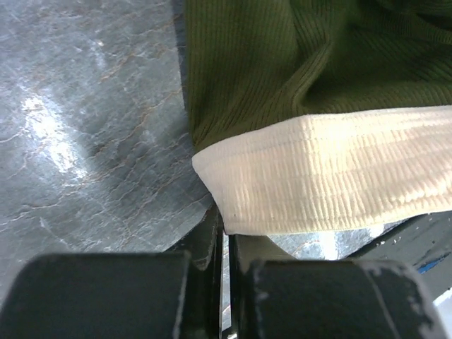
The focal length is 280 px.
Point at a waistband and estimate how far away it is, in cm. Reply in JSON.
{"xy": [332, 177], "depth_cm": 8.2}
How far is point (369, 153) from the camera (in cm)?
8.2
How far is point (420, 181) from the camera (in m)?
0.077
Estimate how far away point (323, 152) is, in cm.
8.3
